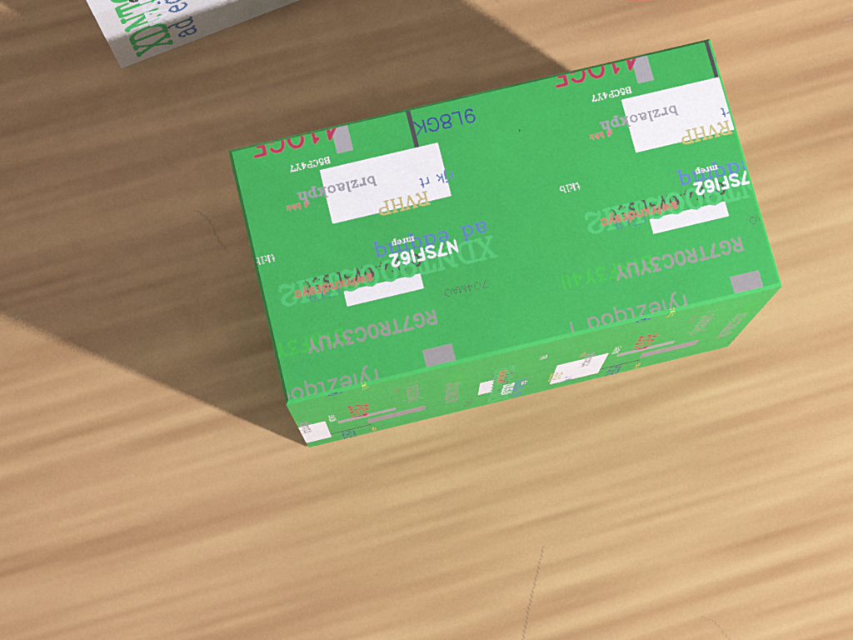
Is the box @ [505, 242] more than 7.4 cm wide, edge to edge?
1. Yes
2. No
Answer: 1. Yes
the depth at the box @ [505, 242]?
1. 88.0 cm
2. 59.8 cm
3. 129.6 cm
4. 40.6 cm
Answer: 4. 40.6 cm
